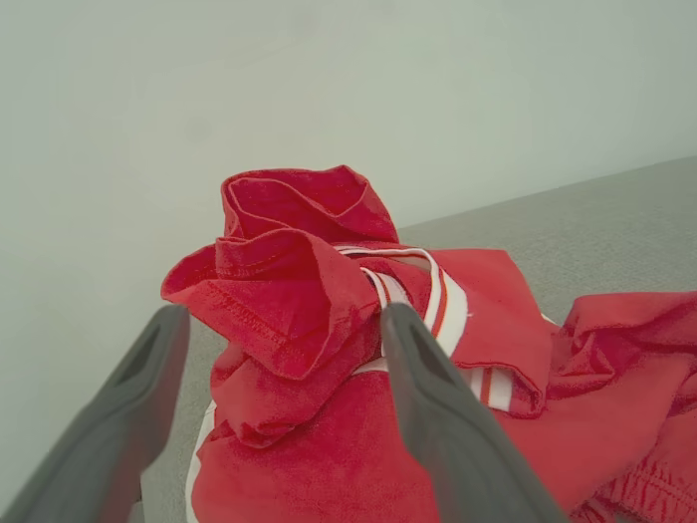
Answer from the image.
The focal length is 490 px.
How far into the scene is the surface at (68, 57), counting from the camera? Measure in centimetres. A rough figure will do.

~40 cm.

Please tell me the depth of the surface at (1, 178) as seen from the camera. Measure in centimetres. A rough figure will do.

~41 cm.

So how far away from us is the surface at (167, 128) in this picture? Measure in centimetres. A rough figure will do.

~45 cm.

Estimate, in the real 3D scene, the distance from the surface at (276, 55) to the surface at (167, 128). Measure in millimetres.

~122 mm.

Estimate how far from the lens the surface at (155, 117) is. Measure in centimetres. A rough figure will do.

~45 cm.

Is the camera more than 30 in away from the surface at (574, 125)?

No.

